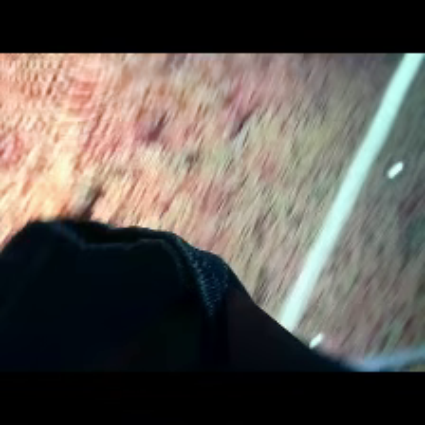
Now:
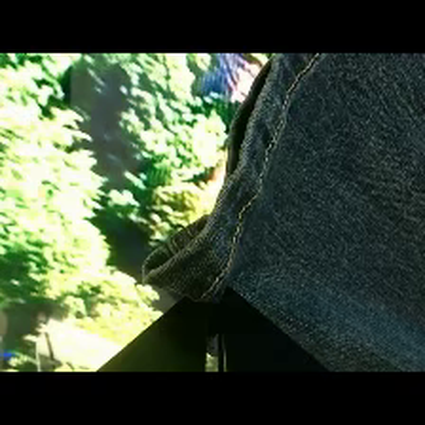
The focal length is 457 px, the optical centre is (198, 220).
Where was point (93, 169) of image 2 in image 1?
out of view
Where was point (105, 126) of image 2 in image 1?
out of view
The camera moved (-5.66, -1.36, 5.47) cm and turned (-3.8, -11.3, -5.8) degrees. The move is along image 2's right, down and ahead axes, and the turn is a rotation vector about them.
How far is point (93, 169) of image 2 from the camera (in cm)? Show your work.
In image 1: out of view, so can't triangulate
Depth ≈ 17.5 cm
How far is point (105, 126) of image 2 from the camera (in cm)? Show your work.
In image 1: out of view, so can't triangulate
Depth ≈ 17.2 cm
